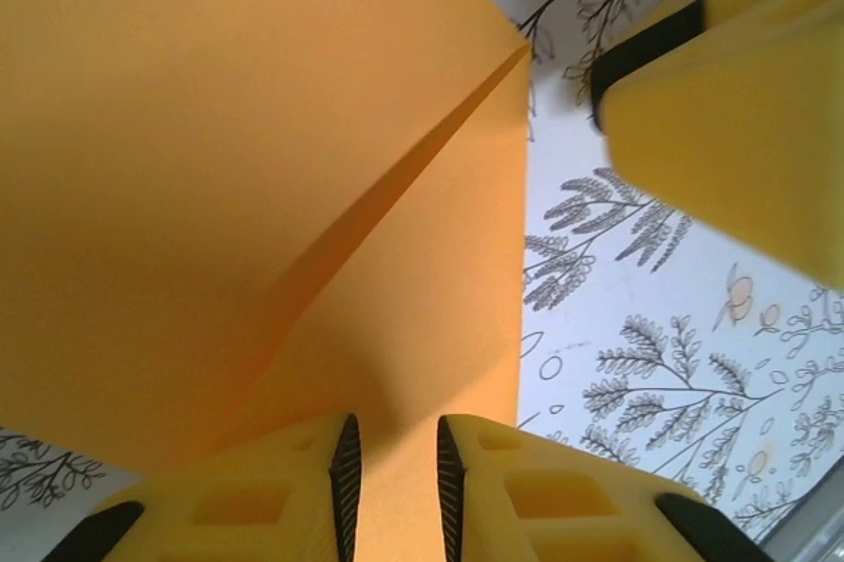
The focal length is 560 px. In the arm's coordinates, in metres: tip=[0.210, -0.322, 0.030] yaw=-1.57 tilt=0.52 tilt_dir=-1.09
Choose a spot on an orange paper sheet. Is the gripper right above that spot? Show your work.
Orange paper sheet: pixel (226, 128)
Where the gripper would land: (366, 403)
Gap right in the image ~ -0.023 m
Gap up in the image ~ 0.051 m
Image right, in the arm's axes = (cos(yaw), sin(yaw)) = (cos(-1.57), sin(-1.57)) = (0.001, -1.000)
Image up, in the arm's axes = (-sin(yaw), cos(yaw)) = (1.000, 0.001)
Move = gap right * image right + gap up * image up = -0.023 * (0.001, -1.000) + 0.051 * (1.000, 0.001) = (0.051, 0.023) m
New position = tip + move = (0.210, -0.322) + (0.051, 0.023) = (0.261, -0.299) m
Length of the move = sqrt(0.051**2 + 0.023**2) = 0.056 m
Lined up (within 0.02 m)? 0.056 >= 0.02, so no
